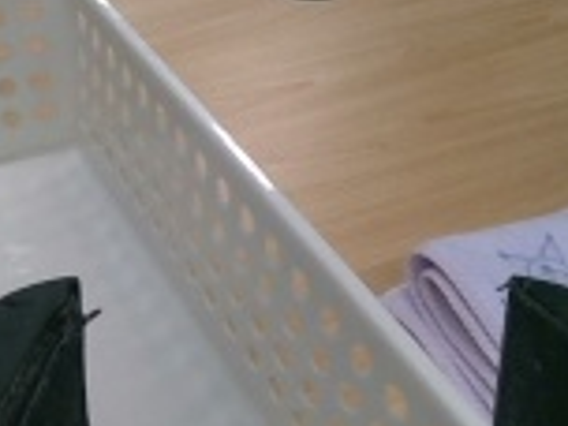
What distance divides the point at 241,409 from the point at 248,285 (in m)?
0.047

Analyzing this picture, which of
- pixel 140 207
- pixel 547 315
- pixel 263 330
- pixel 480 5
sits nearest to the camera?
pixel 547 315

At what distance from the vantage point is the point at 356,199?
37.0 cm

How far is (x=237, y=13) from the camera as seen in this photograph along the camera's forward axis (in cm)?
49.4

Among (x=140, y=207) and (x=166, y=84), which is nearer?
(x=166, y=84)

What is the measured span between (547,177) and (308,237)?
0.693 feet

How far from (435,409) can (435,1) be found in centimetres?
38.7

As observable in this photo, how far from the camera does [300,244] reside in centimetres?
22.3

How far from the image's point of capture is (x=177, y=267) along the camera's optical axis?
0.994 ft

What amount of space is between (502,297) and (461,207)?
0.089 meters

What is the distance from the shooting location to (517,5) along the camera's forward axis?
534 millimetres

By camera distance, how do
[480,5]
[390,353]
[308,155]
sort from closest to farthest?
[390,353], [308,155], [480,5]

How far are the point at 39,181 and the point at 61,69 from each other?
0.049 metres

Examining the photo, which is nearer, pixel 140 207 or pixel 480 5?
pixel 140 207

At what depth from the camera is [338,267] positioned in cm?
21.4

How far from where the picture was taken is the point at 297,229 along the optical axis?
224 mm

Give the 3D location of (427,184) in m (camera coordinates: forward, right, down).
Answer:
(0.383, 0.065, -0.012)

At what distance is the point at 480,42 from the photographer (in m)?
0.491

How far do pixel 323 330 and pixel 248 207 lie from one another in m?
0.045

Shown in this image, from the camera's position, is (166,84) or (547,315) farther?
(166,84)

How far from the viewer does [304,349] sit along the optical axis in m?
0.233

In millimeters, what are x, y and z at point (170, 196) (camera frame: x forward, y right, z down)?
(294, -42, -6)

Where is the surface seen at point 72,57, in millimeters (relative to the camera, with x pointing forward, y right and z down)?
(346, -90, -66)
